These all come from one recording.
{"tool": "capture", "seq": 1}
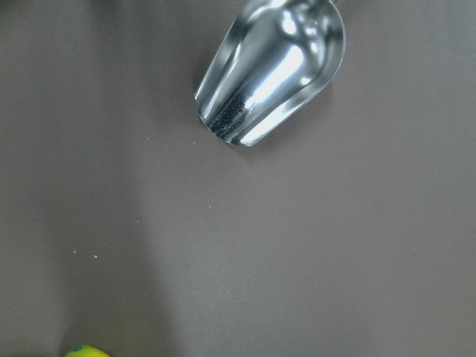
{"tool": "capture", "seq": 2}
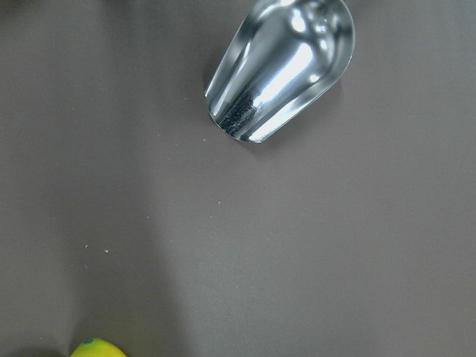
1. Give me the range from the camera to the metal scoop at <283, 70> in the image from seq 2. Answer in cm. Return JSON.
{"value_cm": 31.5}
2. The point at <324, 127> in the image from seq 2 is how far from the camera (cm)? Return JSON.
{"value_cm": 34.4}
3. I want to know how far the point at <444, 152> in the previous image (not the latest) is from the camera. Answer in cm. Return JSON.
{"value_cm": 35.7}
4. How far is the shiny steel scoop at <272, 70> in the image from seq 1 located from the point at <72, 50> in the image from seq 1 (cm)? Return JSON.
{"value_cm": 18.4}
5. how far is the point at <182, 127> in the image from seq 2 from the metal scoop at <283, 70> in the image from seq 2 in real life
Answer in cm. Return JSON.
{"value_cm": 10.9}
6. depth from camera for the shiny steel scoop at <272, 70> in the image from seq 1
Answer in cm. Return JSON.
{"value_cm": 31.3}
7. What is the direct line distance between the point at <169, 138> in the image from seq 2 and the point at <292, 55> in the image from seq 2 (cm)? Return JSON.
{"value_cm": 14.0}
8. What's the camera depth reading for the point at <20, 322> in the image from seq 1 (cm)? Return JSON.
{"value_cm": 32.6}
